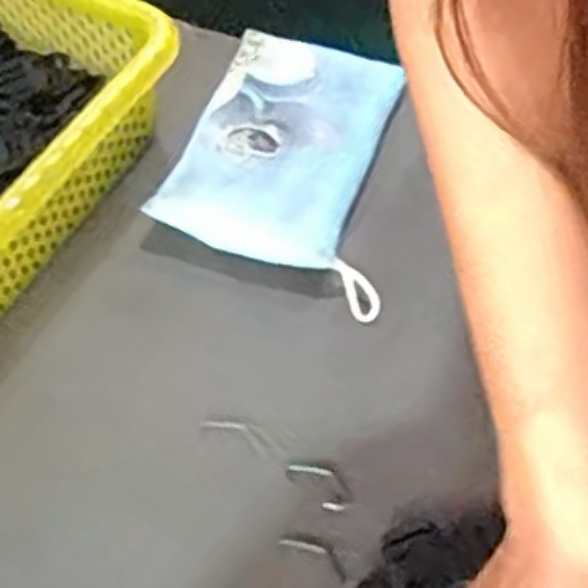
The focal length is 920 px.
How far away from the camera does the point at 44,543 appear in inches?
19.51

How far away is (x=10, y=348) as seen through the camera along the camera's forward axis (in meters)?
0.552

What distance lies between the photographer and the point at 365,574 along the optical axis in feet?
1.534

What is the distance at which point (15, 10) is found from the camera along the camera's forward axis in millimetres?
619

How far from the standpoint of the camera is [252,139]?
57.0 cm

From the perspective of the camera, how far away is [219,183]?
1.828 feet

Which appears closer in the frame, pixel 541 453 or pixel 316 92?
pixel 541 453

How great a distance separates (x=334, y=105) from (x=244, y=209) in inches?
3.75

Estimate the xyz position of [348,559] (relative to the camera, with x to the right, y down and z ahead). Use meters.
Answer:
(0.029, 0.126, 0.474)

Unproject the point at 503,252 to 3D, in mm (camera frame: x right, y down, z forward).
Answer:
(75, -15, 323)

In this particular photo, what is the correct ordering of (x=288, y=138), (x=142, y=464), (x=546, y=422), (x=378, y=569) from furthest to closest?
(x=288, y=138) > (x=142, y=464) > (x=378, y=569) > (x=546, y=422)

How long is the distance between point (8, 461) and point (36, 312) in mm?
88

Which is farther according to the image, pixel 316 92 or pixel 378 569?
pixel 316 92

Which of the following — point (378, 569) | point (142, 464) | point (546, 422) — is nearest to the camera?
point (546, 422)

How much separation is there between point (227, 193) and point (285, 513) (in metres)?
0.183

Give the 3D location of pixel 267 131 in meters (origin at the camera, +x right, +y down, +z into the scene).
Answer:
(-0.017, -0.102, 0.574)

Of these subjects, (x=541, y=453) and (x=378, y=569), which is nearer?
(x=541, y=453)

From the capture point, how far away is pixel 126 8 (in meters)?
0.561

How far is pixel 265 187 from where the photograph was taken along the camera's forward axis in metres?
0.553

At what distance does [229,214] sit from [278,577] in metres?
0.197

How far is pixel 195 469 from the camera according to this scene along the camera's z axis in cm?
51.0

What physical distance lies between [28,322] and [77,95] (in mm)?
151

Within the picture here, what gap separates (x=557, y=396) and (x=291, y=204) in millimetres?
256
